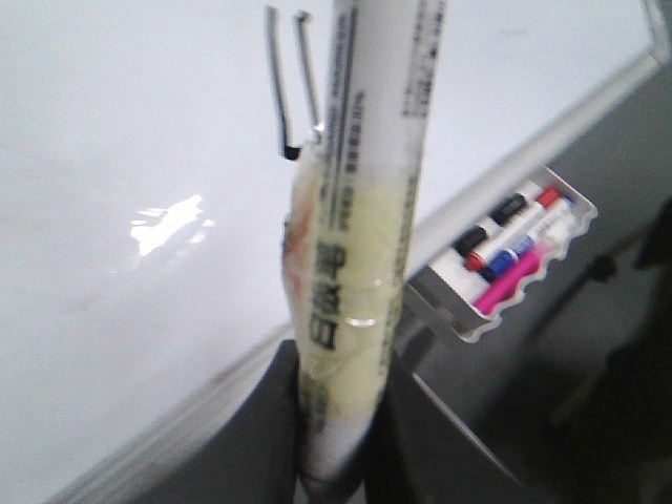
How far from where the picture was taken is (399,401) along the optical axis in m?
0.09

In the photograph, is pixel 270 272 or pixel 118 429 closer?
pixel 118 429

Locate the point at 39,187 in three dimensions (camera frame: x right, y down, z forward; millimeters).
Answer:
(-92, -14, 162)

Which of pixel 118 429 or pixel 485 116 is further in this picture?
pixel 485 116

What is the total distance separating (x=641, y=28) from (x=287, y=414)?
1.449 feet

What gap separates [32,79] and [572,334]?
1.32 m

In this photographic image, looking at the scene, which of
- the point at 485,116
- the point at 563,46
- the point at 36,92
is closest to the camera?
the point at 36,92

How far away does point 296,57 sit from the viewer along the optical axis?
0.22 m

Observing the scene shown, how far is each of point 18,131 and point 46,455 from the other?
0.330 feet

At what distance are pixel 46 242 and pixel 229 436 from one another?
119 mm

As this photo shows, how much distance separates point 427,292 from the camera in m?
0.45

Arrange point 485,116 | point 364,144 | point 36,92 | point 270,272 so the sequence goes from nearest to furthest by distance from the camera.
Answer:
point 364,144, point 36,92, point 270,272, point 485,116

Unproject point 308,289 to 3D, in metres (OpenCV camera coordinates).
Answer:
(-0.005, 0.010, 0.088)

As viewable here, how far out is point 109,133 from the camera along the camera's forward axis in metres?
0.17

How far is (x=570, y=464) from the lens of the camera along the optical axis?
1046mm

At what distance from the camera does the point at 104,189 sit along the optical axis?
17.3 centimetres

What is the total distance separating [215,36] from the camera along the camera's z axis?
19.6cm

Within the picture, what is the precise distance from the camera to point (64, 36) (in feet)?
0.54

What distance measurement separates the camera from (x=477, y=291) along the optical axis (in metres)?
0.45

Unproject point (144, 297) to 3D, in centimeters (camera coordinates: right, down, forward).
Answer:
(-6.7, 2.3, 18.0)

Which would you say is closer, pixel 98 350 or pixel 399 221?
pixel 399 221

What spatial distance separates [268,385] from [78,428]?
113mm
